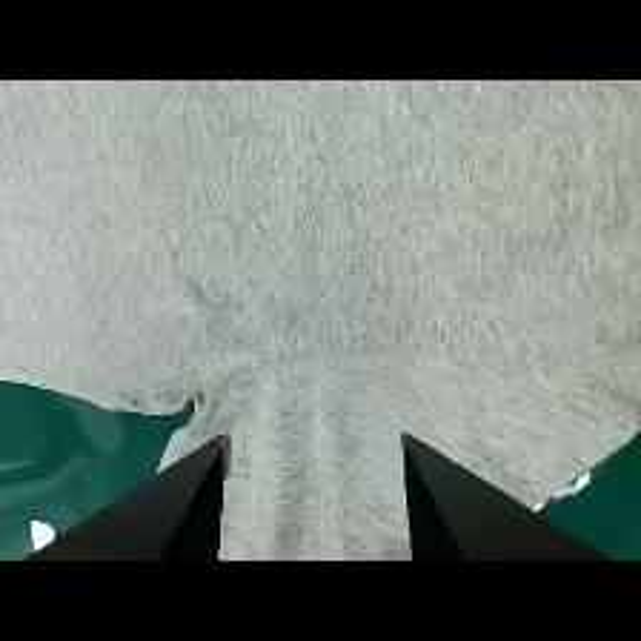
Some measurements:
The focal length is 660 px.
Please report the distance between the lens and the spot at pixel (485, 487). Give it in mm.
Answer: 134
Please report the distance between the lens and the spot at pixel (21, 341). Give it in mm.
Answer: 389
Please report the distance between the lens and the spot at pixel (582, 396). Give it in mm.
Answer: 252
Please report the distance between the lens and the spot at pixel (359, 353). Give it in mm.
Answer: 295
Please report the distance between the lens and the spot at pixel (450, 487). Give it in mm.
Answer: 135
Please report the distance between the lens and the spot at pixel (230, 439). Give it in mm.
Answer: 341
